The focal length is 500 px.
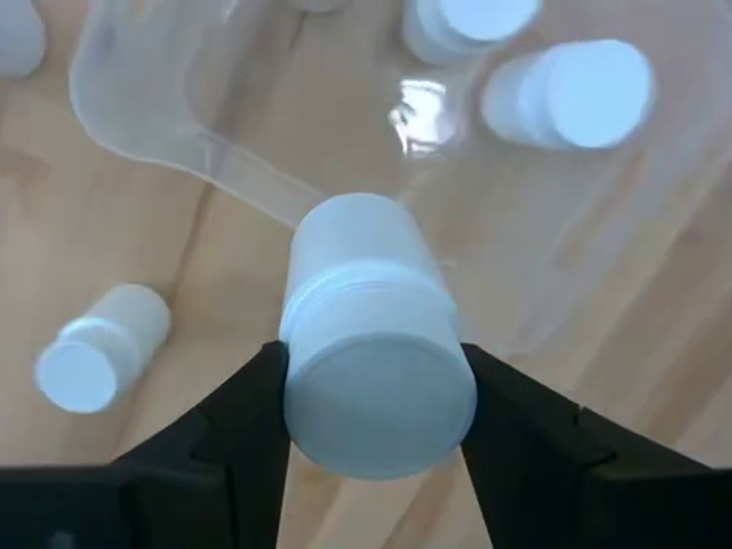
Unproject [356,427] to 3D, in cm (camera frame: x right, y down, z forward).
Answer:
(-0.2, 2.8, 9.0)

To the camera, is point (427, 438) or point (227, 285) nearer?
point (427, 438)

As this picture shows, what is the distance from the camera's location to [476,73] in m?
0.243

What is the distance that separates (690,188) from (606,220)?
0.046m

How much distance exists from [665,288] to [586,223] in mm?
64

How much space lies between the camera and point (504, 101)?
0.213 meters

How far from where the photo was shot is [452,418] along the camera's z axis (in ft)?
0.298

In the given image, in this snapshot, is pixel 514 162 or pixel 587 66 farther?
pixel 514 162

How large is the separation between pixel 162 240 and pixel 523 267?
19.7cm

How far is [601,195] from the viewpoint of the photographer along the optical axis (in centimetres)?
26.8

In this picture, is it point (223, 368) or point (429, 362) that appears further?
point (223, 368)

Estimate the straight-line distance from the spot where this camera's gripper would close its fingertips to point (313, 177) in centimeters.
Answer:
16.4

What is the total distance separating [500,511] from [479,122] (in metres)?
0.206

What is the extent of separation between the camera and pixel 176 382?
0.287 metres

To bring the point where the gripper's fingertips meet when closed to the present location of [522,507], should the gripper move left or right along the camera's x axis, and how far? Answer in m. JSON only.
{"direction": "right", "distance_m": 0.022}

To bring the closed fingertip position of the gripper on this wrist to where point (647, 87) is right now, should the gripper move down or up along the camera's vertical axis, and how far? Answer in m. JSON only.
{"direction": "up", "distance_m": 0.085}

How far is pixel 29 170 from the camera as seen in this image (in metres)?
0.244

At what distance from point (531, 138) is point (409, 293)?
131 millimetres

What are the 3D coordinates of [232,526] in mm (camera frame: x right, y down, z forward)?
(-17, 32, 62)

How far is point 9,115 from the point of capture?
0.770 feet

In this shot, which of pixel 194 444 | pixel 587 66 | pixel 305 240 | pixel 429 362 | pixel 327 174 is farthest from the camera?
pixel 327 174

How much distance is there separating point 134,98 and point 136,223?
64 mm

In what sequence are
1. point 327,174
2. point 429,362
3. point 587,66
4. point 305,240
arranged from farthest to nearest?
point 327,174 → point 587,66 → point 305,240 → point 429,362

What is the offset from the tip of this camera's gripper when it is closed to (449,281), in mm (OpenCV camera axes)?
(44, -17, 166)

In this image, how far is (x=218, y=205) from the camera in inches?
10.08

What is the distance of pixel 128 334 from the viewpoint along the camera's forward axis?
0.749 ft

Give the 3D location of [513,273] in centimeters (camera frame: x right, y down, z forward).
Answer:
(8.0, 0.0, 27.7)
